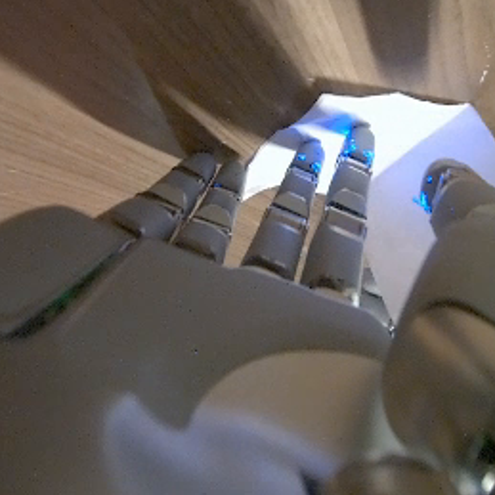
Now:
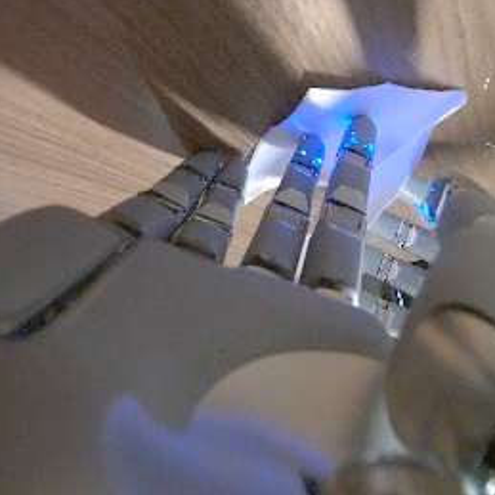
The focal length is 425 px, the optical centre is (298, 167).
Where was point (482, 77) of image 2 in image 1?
[479, 68]
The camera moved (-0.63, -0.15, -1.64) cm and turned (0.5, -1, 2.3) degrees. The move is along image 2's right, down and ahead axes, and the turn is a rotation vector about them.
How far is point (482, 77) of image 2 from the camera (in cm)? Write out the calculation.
Match in image 1: (479, 68)
Lens distortion: small, but non-square pixels can throw off triangulation
Depth by eye: about 18.0 cm
